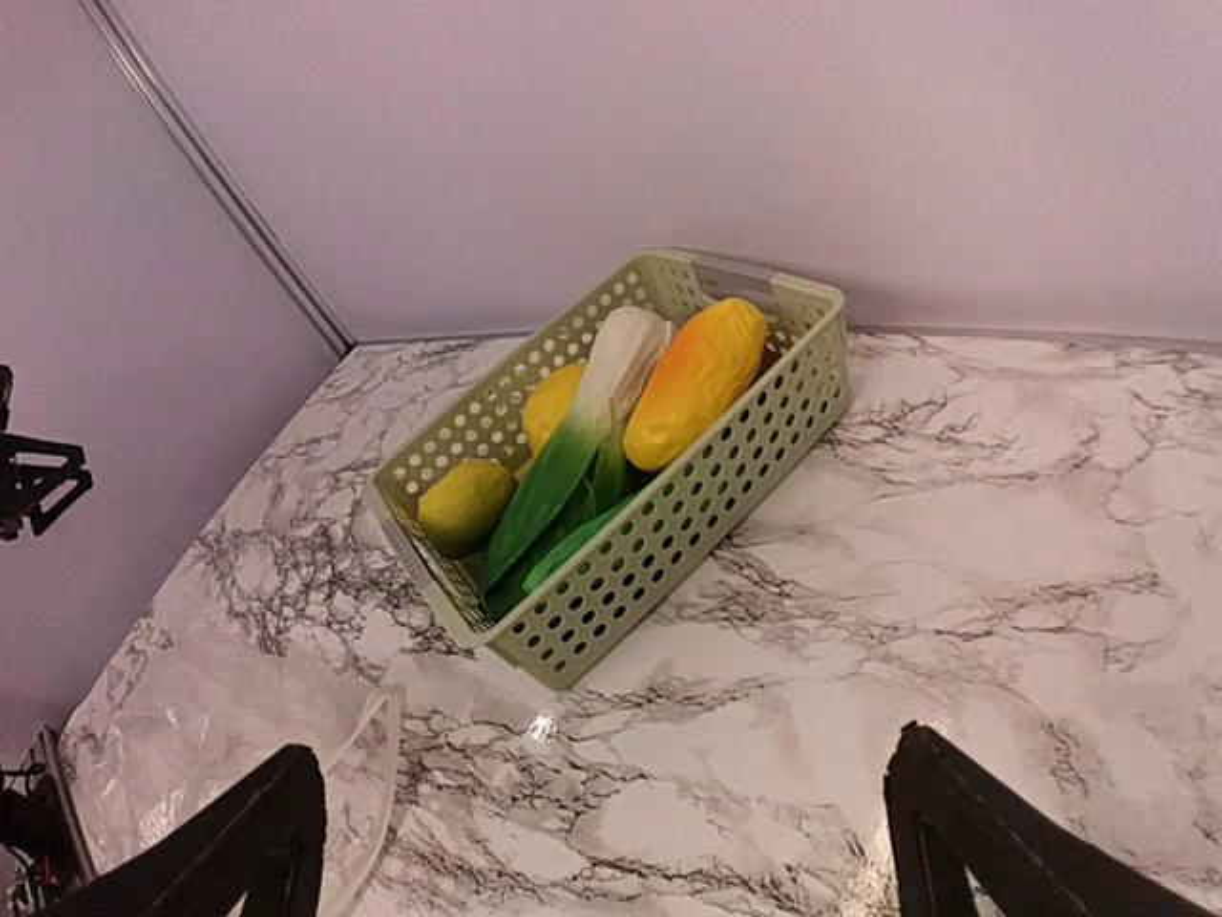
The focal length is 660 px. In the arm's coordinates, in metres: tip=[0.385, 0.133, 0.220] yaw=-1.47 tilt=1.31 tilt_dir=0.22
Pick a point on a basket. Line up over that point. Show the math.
Basket: pixel (669, 545)
Going straight down, the gripper lands at: (809, 911)
Offset right in the picture ~ -0.037 m
Offset up in the picture ~ 0.197 m
Picture right, in the arm's axes = (cos(yaw), sin(yaw)) = (cos(-1.47), sin(-1.47)) = (0.101, -0.995)
Picture up, in the arm's axes = (-sin(yaw), cos(yaw)) = (0.995, 0.101)
Move = offset right * picture right + offset up * picture up = -0.037 * (0.101, -0.995) + 0.197 * (0.995, 0.101) = (0.192, 0.057) m
Goal = tip + move = (0.385, 0.133) + (0.192, 0.057) = (0.577, 0.190) m
Length of the move = sqrt(0.192**2 + 0.057**2) = 0.200 m
Lined up before moving (within 0.02 m)? 0.200 >= 0.02, so no
